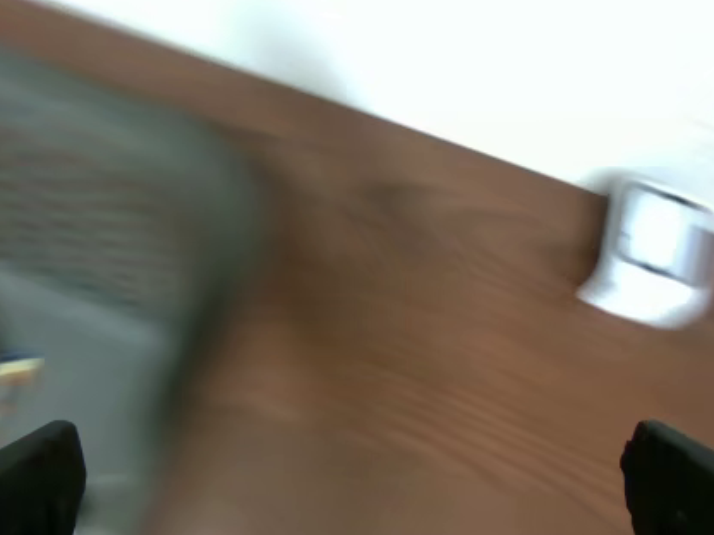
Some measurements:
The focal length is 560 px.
**Where along the depth axis is the surface at (522, 62), counting from the camera?**
527 mm

**What's the range from the camera to the surface at (443, 235)?**
597 mm

**Does the surface at (126, 203) lie farther from the camera than the surface at (117, 129)?**
yes

**The surface at (383, 72) — depth?**
583 mm

**Would you say the surface at (495, 273) is behind the surface at (682, 467), depth-wise, from the camera's view?**
yes

**Work out how far the surface at (682, 467) is from the surface at (522, 62).**
514 mm

**How far is it from the surface at (495, 273) over to the surface at (117, 129)?**
425 mm

